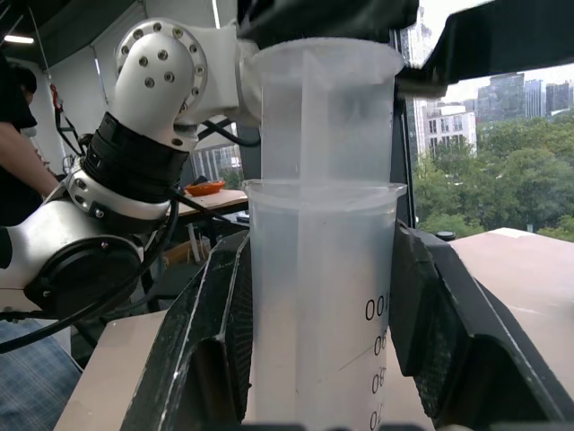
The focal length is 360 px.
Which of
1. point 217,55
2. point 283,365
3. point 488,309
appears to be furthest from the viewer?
point 217,55

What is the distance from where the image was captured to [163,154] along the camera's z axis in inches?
8.94

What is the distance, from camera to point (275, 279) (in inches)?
3.09

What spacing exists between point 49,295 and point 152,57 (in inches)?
6.27

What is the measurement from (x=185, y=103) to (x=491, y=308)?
198 mm

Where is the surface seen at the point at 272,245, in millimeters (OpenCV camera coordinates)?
(-2, 7, 78)

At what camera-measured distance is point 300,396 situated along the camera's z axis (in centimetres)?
8.1

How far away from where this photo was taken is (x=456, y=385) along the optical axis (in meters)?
0.060

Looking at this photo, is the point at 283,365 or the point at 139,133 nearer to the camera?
the point at 283,365

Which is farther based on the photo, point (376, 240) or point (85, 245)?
point (85, 245)

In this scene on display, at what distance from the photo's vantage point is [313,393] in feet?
0.264

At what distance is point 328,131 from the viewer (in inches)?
3.05

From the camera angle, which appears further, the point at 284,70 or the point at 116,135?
the point at 116,135

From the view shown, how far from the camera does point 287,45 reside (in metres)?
0.079

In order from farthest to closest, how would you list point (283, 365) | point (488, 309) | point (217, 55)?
point (217, 55)
point (283, 365)
point (488, 309)

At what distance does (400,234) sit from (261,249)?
3.3 centimetres

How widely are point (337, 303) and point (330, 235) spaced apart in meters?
0.016

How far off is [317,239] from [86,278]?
0.666ft

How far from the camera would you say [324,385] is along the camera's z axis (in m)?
0.080

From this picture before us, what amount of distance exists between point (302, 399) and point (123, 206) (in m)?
0.196

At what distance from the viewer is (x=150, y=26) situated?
0.636ft

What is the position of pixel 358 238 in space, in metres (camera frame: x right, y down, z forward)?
(0.016, 0.005, 0.075)

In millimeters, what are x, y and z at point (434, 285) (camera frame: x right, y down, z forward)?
(29, 13, 66)
